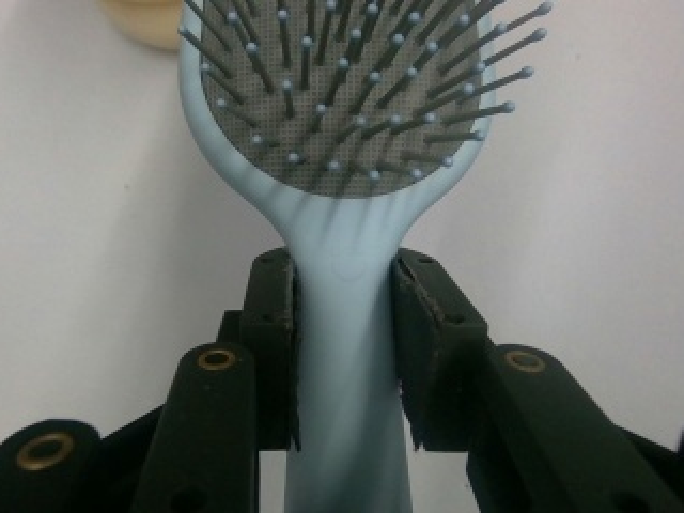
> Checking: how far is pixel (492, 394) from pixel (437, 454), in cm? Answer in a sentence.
In the real scene, pixel (492, 394) and pixel (437, 454) are separated by 13.6 centimetres, point to point.
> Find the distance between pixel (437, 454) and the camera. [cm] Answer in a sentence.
The camera depth at pixel (437, 454) is 18.8 centimetres.
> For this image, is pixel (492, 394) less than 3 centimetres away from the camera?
No.
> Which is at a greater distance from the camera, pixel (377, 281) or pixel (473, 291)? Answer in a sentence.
Checking pixel (377, 281) against pixel (473, 291), the farther from the camera turns out to be pixel (473, 291).
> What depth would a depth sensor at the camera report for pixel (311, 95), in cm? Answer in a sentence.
Measured from the camera, pixel (311, 95) is 8.9 centimetres away.
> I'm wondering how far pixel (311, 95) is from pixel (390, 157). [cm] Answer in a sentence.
The segment joining pixel (390, 157) and pixel (311, 95) has a length of 1.9 centimetres.
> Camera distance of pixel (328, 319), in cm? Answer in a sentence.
The distance from the camera to pixel (328, 319) is 9.1 centimetres.
